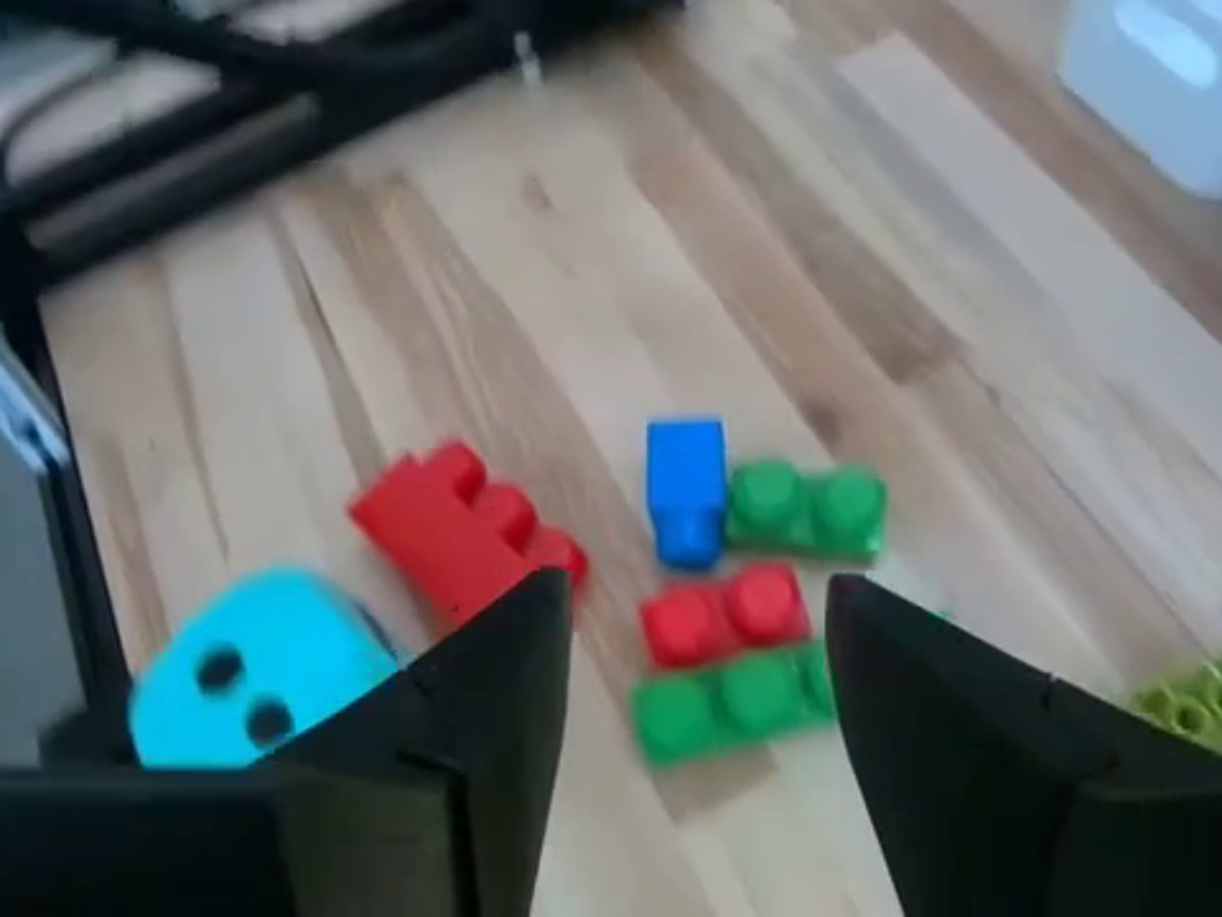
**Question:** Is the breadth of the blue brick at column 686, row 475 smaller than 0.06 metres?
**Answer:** Yes.

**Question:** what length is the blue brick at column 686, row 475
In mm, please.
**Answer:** 62 millimetres.

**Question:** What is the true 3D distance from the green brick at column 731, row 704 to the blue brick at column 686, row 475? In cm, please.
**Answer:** 9.2 centimetres.

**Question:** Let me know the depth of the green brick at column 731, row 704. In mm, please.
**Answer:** 295 millimetres.

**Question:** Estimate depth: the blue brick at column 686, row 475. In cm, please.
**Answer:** 33.5 centimetres.

